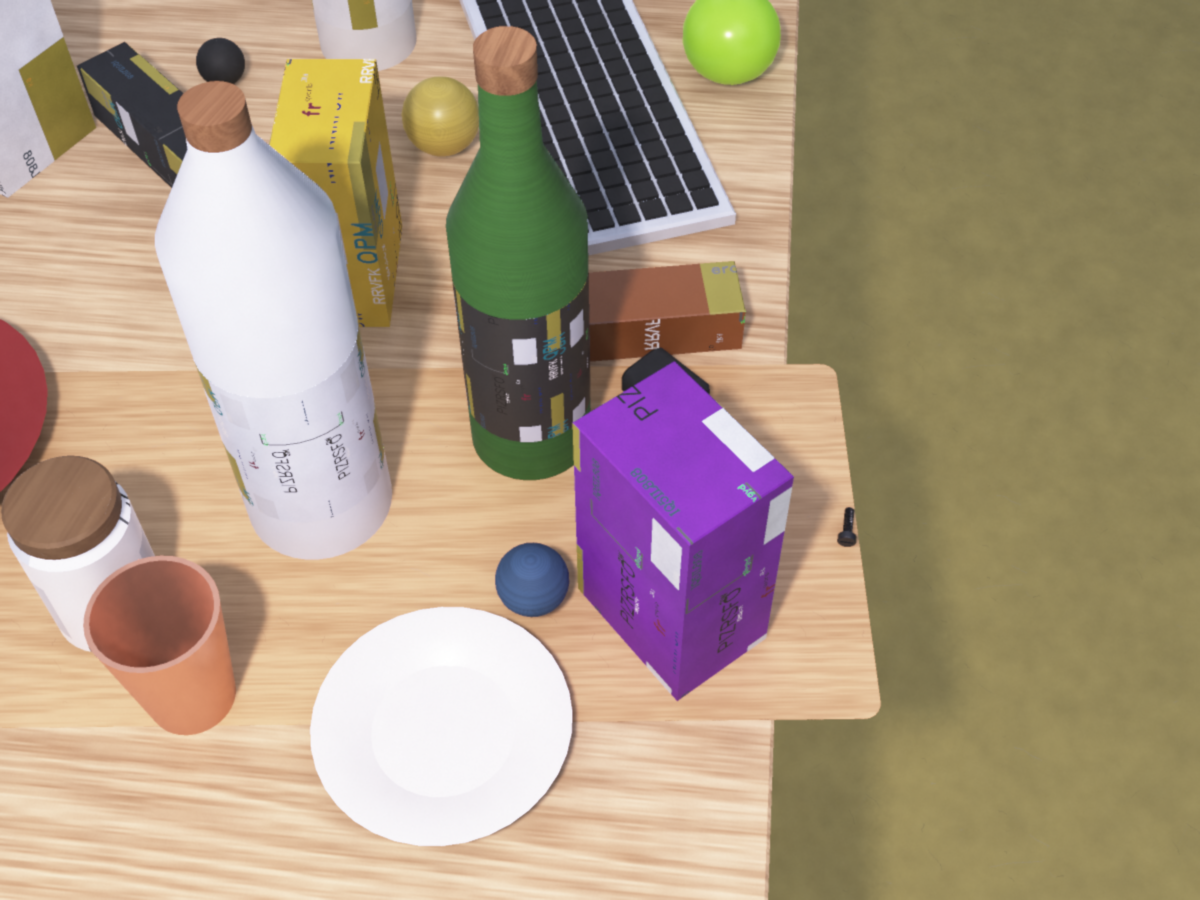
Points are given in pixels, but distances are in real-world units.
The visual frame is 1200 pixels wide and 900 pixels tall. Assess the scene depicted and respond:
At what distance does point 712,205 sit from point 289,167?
40.7 centimetres

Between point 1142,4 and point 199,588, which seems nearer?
point 199,588

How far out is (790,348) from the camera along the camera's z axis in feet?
6.707

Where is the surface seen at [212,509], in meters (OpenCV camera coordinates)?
(-0.237, 0.036, 0.908)

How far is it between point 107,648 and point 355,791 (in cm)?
14.9

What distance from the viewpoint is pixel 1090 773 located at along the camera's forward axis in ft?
5.479

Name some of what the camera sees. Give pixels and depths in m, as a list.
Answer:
- bolt [847,532]: 0.882 m
- plate [441,726]: 0.816 m

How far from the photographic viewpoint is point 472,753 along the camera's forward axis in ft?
2.646

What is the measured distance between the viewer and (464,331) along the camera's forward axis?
2.732 ft

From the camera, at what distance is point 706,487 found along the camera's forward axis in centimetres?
71.8

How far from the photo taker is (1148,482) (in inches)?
75.10

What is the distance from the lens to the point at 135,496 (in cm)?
91.4

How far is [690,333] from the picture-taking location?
963mm

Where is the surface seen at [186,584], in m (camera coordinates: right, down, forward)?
(-0.220, 0.072, 0.789)

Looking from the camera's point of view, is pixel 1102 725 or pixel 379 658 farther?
pixel 1102 725

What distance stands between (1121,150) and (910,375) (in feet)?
1.917

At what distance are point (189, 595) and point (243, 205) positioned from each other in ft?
0.754

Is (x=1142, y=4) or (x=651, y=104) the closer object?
(x=651, y=104)
